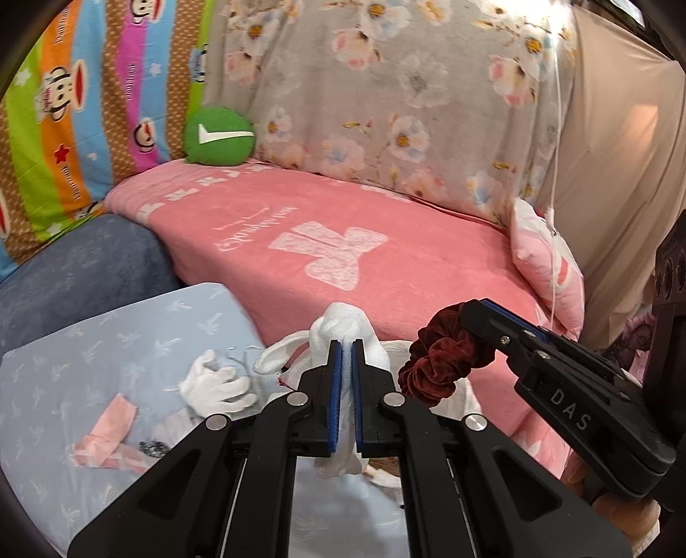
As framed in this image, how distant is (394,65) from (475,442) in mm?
1029

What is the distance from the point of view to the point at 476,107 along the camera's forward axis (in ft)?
2.242

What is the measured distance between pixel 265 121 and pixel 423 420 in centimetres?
125.4

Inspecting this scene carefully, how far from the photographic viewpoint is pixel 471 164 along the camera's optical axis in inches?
31.86

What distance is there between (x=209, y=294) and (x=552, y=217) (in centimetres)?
84.4

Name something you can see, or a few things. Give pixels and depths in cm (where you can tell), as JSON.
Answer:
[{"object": "white cloth", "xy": [343, 330], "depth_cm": 13.7}, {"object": "light blue patterned pillow", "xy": [107, 356]}, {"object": "small dark scrap", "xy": [152, 448]}, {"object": "white glove", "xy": [214, 384], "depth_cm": 30.8}]

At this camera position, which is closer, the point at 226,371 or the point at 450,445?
the point at 450,445

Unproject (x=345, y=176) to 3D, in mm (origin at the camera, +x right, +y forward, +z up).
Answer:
(-14, 1042, 436)

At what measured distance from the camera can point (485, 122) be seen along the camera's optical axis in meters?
0.701

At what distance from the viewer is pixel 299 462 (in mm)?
267

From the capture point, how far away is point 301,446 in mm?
63

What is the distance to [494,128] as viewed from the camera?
0.703 m

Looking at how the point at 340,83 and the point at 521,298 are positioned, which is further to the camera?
the point at 340,83

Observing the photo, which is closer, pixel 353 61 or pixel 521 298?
pixel 521 298

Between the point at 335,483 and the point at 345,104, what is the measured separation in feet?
3.557

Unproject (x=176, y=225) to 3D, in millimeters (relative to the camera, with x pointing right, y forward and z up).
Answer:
(-455, 578, 146)

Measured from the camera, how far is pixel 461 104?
0.697 metres

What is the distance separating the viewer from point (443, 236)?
0.761m
